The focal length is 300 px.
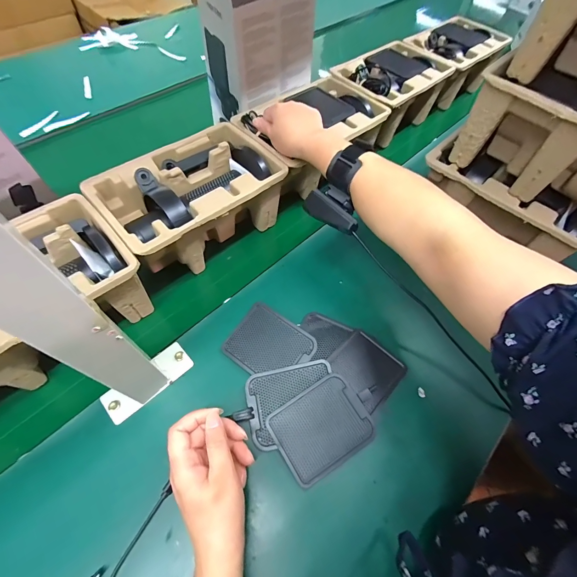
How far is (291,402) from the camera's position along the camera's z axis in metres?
0.34

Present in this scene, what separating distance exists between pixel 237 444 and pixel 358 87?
1.884 ft

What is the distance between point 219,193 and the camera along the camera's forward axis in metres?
0.38

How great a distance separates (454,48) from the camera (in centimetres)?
67.4

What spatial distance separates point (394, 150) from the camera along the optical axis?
719 mm

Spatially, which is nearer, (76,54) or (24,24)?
(76,54)

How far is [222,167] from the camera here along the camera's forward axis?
1.467ft

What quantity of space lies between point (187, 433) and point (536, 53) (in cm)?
50.7

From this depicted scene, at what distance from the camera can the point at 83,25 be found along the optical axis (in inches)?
53.72

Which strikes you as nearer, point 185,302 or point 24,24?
point 185,302

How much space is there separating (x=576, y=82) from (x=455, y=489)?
18.02 inches

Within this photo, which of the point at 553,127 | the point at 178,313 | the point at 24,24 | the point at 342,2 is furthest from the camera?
the point at 342,2

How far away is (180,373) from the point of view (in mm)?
362

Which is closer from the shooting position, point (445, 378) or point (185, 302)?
point (445, 378)

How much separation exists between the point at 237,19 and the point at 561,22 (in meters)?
0.35

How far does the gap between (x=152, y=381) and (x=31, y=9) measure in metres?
1.80

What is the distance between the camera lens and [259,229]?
1.615 feet

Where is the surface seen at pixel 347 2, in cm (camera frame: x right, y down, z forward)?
(32.4, -157.1, 166.9)

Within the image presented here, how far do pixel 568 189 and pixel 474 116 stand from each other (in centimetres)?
15.0

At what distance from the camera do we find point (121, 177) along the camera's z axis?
15.36 inches

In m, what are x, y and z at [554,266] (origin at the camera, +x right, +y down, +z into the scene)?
(0.213, -0.018, 0.244)

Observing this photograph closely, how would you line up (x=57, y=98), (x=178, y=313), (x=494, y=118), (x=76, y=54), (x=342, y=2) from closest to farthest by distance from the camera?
(x=494, y=118) → (x=178, y=313) → (x=57, y=98) → (x=76, y=54) → (x=342, y=2)

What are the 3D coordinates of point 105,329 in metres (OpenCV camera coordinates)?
(-0.134, 0.030, 0.223)
